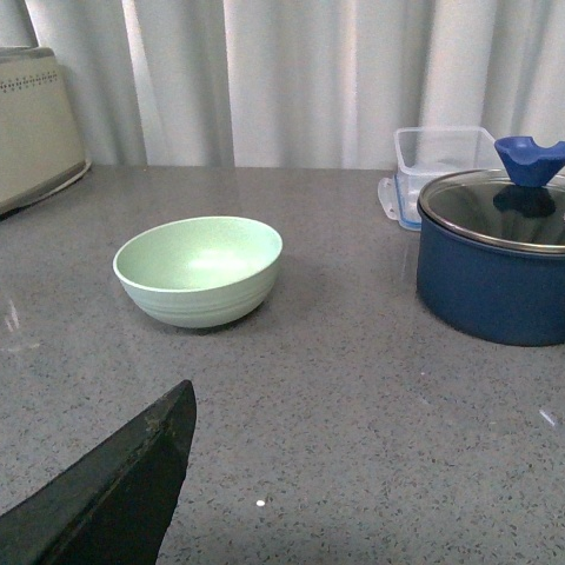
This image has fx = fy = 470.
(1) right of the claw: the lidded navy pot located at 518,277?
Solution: yes
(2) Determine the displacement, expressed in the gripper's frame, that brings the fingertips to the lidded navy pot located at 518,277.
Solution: 4.6 in to the right; 3.5 in down; 8.5 in forward
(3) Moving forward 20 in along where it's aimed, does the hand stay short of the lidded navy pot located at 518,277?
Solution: no
